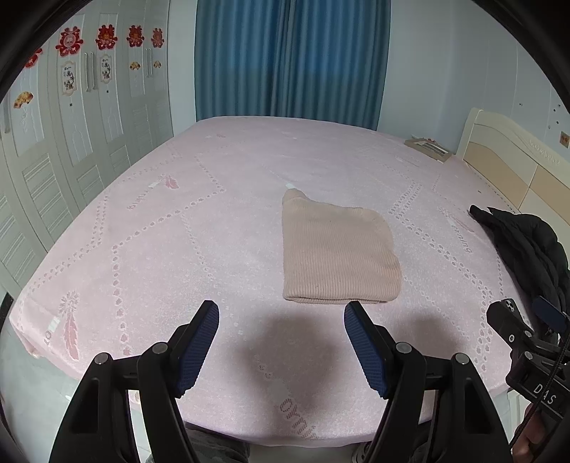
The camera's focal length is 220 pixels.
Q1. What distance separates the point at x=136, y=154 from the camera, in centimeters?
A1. 154.9 centimeters

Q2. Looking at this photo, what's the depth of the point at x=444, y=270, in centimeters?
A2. 41.8 centimeters

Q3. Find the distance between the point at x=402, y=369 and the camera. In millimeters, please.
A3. 62 millimeters

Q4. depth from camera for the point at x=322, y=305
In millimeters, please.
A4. 347 millimeters

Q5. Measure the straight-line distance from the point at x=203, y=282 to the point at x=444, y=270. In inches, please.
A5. 20.8 inches

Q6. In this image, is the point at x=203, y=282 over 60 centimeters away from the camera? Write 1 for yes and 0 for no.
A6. 0

